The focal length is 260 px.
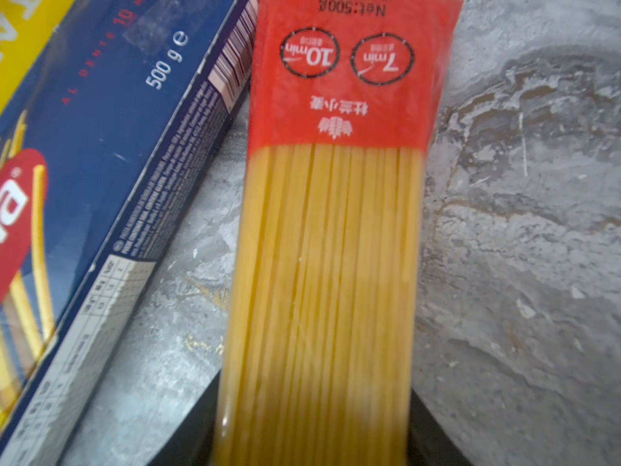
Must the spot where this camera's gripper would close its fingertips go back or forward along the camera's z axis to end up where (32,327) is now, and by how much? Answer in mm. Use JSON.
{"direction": "back", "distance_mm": 18}

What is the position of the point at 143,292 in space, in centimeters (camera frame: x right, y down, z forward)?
(-7.4, 2.5, 11.3)

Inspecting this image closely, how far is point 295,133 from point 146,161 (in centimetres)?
5.5

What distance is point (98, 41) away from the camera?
0.090m

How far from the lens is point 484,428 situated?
0.315ft

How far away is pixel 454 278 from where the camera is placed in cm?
10.5

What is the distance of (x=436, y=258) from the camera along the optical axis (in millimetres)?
107

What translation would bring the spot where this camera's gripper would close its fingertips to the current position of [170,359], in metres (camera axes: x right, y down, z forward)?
(-0.054, 0.000, 0.013)

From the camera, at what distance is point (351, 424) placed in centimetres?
6.2

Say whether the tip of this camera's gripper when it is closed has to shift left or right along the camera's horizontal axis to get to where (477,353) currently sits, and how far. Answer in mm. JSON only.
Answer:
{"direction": "right", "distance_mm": 67}

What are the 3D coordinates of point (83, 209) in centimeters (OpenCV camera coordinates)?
(-7.4, -0.7, 8.1)

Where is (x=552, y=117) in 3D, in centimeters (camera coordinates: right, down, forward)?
(10.2, -4.6, 11.3)

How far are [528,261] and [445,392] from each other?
0.056 metres

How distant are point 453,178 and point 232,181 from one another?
0.318ft

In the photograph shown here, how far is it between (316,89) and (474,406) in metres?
0.115

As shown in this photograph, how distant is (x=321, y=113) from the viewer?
0.072 meters

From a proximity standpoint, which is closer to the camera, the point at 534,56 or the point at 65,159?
the point at 65,159

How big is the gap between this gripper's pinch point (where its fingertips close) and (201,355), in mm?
42

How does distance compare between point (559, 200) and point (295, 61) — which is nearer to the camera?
point (295, 61)

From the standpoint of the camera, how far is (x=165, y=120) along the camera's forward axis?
0.292 ft

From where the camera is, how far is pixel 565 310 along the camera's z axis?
10.1 centimetres

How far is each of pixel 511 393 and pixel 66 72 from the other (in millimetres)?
193

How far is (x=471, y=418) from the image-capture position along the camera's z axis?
9.7cm

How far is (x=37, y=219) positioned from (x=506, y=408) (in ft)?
0.553
